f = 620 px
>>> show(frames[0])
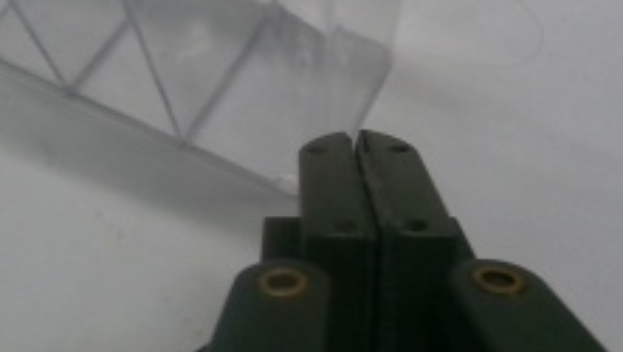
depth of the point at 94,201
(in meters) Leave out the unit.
0.172
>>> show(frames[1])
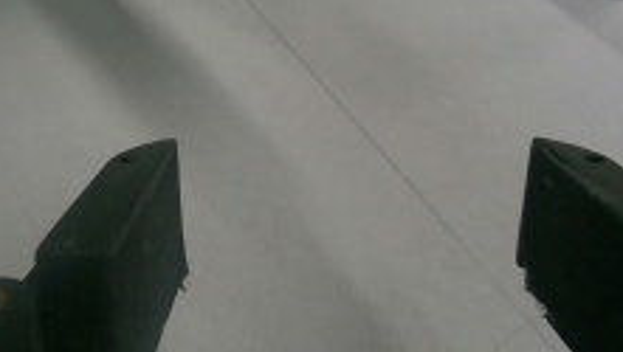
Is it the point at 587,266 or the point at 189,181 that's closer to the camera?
point at 587,266
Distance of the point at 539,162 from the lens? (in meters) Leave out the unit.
0.093
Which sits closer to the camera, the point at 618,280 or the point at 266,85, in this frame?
point at 618,280
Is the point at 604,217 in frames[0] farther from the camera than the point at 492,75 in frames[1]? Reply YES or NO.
NO.
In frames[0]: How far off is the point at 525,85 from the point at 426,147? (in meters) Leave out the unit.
0.039
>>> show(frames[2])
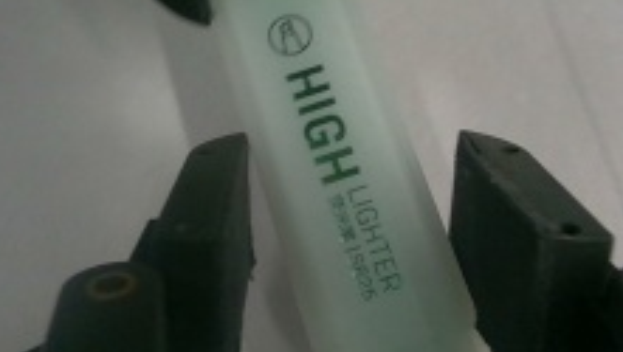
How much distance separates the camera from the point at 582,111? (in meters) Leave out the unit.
0.143
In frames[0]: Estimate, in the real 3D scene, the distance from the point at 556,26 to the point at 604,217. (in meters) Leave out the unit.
0.067
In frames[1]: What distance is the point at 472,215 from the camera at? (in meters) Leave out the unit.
0.171
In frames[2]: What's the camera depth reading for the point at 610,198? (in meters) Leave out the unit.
0.139
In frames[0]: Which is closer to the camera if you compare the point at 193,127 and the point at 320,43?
point at 320,43
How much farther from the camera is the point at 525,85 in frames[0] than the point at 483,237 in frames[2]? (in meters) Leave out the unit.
0.103
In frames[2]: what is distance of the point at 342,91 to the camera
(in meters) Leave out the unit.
0.095
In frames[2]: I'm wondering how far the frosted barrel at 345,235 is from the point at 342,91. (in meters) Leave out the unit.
0.024
